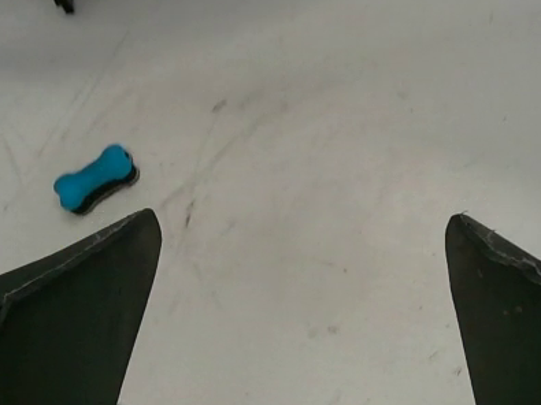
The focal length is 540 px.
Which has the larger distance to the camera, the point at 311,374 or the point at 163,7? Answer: the point at 163,7
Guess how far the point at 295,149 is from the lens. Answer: 49.1 centimetres
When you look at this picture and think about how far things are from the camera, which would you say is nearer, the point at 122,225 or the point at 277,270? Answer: the point at 122,225
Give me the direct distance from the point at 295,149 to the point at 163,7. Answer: 23.6 centimetres
